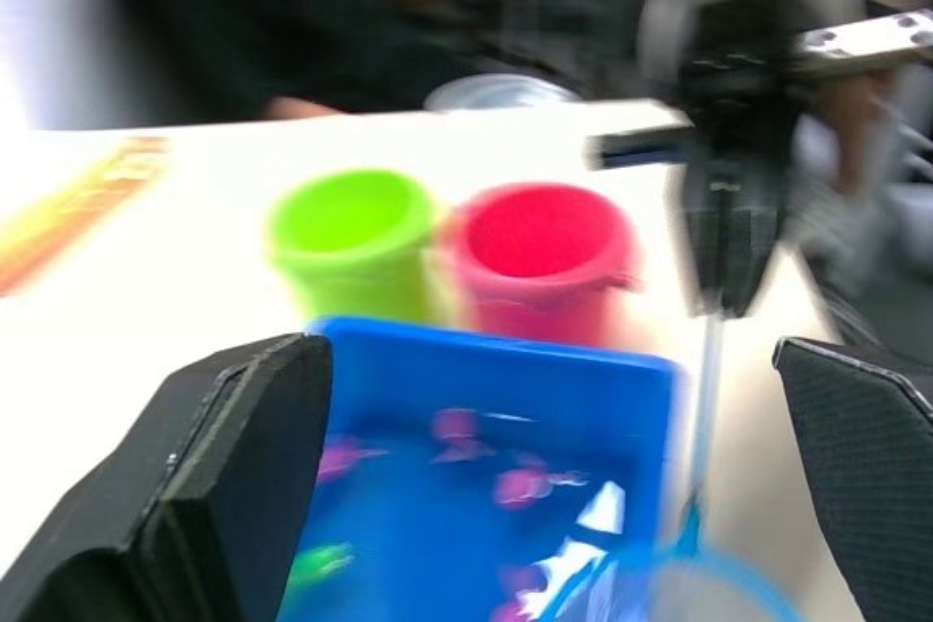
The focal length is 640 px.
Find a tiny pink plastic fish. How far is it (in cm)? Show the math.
Position in the image: (453, 427)
Opposite edges: (461, 410), (464, 460)
Span in pixels = √((464 − 461)² + (460 − 410)²) = 50 px
Real span ≈ 2.7 cm
Depth = focal length × real span / span in pixels = 640 × 2.7 / 50 = 34.6 cm
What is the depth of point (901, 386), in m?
0.072
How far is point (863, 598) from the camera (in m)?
0.079
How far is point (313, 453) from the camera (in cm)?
8.9
